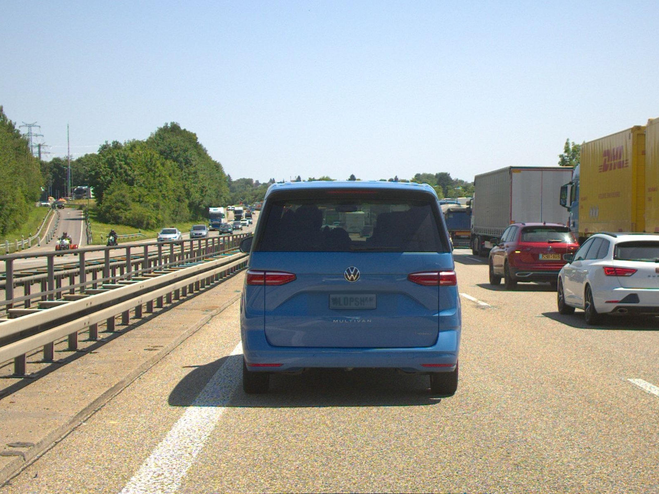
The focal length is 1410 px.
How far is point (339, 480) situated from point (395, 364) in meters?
3.05

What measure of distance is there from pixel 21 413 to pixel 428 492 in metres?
3.75

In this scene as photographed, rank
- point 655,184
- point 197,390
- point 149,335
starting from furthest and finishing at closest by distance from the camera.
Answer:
point 655,184 > point 149,335 > point 197,390

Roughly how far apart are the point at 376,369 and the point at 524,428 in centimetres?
137

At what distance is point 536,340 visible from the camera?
18.2 m

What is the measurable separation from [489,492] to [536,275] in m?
25.4

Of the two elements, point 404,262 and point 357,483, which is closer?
point 357,483

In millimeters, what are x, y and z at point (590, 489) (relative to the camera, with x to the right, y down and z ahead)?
(1493, 1380, 8059)

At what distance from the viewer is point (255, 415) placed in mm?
11112

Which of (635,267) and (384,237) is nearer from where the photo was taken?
(384,237)

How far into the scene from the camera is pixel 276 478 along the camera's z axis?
8.35 meters

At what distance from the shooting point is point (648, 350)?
672 inches

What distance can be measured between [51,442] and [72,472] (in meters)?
0.84

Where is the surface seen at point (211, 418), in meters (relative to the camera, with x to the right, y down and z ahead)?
(-0.90, 1.31, 10.84)

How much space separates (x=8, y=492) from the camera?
789cm

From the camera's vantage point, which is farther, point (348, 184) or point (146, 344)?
point (146, 344)

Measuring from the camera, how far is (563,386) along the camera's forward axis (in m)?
13.1

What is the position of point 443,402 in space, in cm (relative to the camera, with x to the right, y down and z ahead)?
(97, 132, 1204)

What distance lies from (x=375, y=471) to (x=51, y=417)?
291 centimetres

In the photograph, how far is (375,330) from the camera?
11.4 meters

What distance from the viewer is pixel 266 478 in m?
8.35

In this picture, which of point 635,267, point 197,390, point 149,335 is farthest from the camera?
point 635,267

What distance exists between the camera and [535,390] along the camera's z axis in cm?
1282
